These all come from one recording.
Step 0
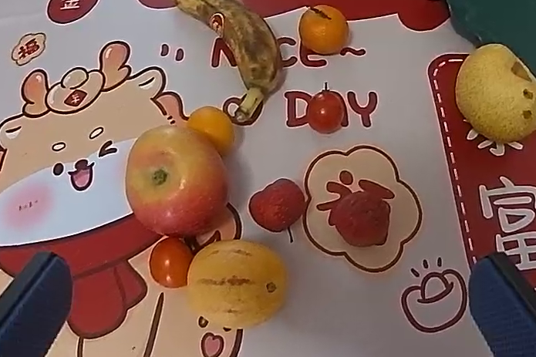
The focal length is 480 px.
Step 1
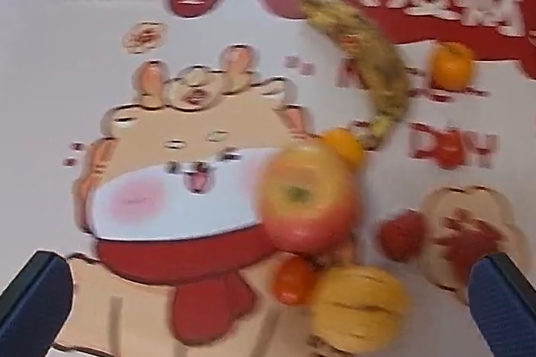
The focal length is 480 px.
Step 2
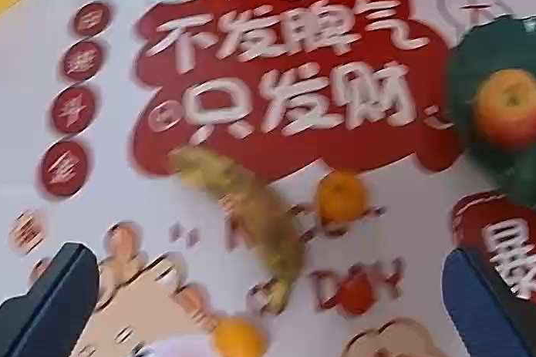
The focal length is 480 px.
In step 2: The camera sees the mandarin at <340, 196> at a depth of 34.0 cm.
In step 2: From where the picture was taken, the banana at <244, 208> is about 34.1 cm away.
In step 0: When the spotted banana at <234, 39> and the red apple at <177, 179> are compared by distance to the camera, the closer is the red apple.
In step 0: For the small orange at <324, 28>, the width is 4.0 cm.
